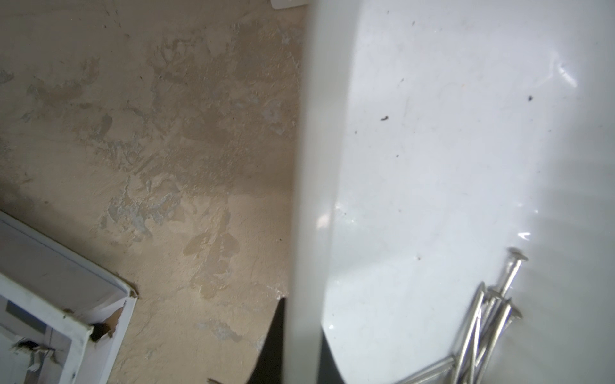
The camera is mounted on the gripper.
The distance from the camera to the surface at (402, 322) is 5.2 in.
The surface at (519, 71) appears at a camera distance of 3.9 in.
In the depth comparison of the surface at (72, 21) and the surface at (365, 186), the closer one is the surface at (365, 186).
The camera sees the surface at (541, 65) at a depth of 4.0 in.
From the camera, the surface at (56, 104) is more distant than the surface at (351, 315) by 2.2 in.
